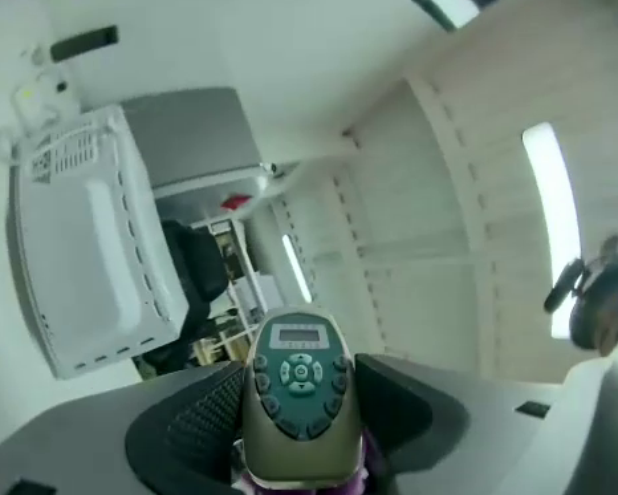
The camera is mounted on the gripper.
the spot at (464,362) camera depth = 5 feet
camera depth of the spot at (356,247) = 9 feet
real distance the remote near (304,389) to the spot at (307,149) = 6 feet
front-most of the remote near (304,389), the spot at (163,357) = the remote near (304,389)
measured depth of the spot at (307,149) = 6 feet
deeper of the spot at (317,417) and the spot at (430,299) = the spot at (430,299)
